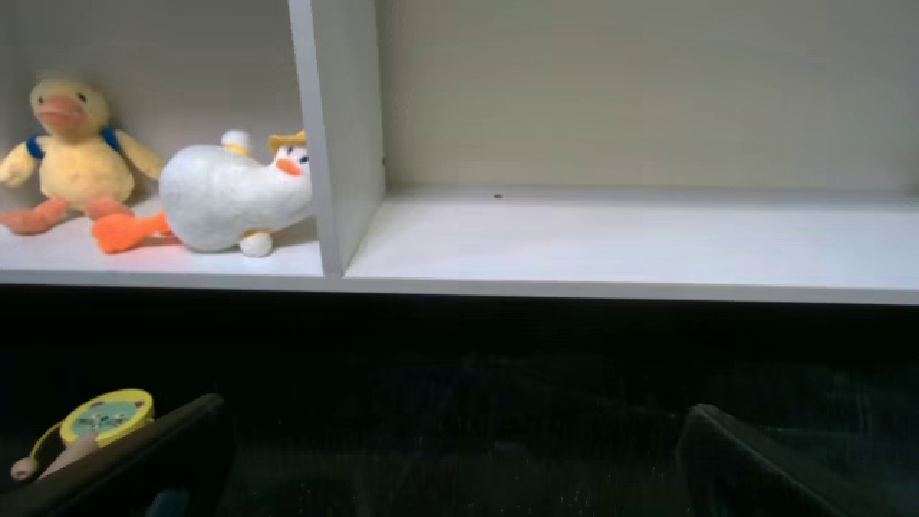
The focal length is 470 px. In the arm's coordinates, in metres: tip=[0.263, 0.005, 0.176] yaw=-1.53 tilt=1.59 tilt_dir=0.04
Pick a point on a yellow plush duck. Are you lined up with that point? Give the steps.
Yellow plush duck: at (61, 151)
Where the gripper would land if it went straight down: below the image
Error right in the image ≈ -0.331 m
Error up in the image ≈ 0.303 m
Image right, in the arm's axes = (cos(yaw), sin(yaw)) = (cos(-1.53), sin(-1.53)) = (0.041, -0.999)
Image up, in the arm's axes = (-sin(yaw), cos(yaw)) = (0.999, 0.041)
Move = error right * image right + error up * image up = -0.331 * (0.041, -0.999) + 0.303 * (0.999, 0.041) = (0.289, 0.343) m
New position = tip + move = (0.263, 0.005) + (0.289, 0.343) = (0.552, 0.348) m
Length of the move = sqrt(0.289^2 + 0.343^2) = 0.449 m
Lined up (within 0.02 m)? 0.449 >= 0.02, so no
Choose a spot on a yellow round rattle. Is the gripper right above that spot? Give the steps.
Yellow round rattle: at (99, 421)
Where the gripper would land if it went straight down: below the image
Error right in the image ≈ -0.237 m
Error up in the image ≈ 0.144 m
Image right, in the arm's axes = (cos(yaw), sin(yaw)) = (cos(-1.53), sin(-1.53)) = (0.041, -0.999)
Image up, in the arm's axes = (-sin(yaw), cos(yaw)) = (0.999, 0.041)
Move = error right * image right + error up * image up = -0.237 * (0.041, -0.999) + 0.144 * (0.999, 0.041) = (0.134, 0.243) m
New position = tip + move = (0.263, 0.005) + (0.134, 0.243) = (0.397, 0.248) m
Length of the move = sqrt(0.134^2 + 0.243^2) = 0.277 m
Lined up (within 0.02 m)? 0.277 >= 0.02, so no
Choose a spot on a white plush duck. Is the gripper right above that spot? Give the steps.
White plush duck: at (230, 194)
Where the gripper would land if it went straight down: below the image
Error right in the image ≈ -0.164 m
Error up in the image ≈ 0.236 m
Image right, in the arm's axes = (cos(yaw), sin(yaw)) = (cos(-1.53), sin(-1.53)) = (0.041, -0.999)
Image up, in the arm's axes = (-sin(yaw), cos(yaw)) = (0.999, 0.041)
Move = error right * image right + error up * image up = -0.164 * (0.041, -0.999) + 0.236 * (0.999, 0.041) = (0.229, 0.174) m
New position = tip + move = (0.263, 0.005) + (0.229, 0.174) = (0.492, 0.179) m
Length of the move = sqrt(0.229^2 + 0.174^2) = 0.288 m
Lined up (within 0.02 m)? 0.288 >= 0.02, so no
